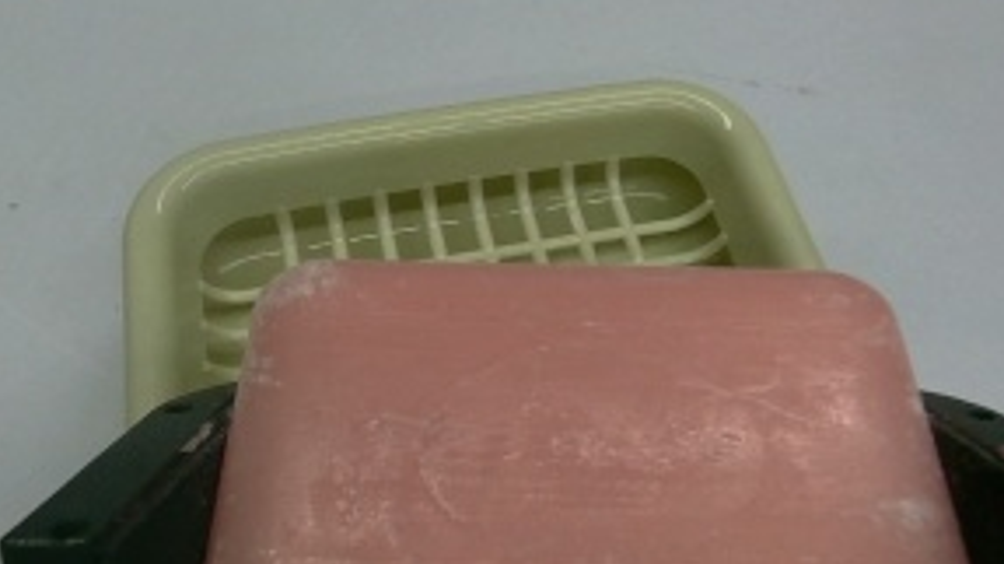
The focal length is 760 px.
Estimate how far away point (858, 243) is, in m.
0.176
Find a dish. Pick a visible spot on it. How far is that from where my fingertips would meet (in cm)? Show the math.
Where the fingertips would meet: at (554, 432), depth ≈ 11.4 cm
Dish: at (449, 155), depth ≈ 15.0 cm
Ahead = object depth - fingertip depth = 15.0 - 11.4 = 3.6 cm
Right of the fingertips ≈ -1.8 cm
Down from the fingertips ≈ -5.2 cm
Total distance = sqrt(ahead^2 + right^2 + down^2) = sqrt(3.6^2 + (-1.8)^2 + (-5.2)^2) = 6.6 cm
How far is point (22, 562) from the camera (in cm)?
5.9
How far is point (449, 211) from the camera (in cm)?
15.8
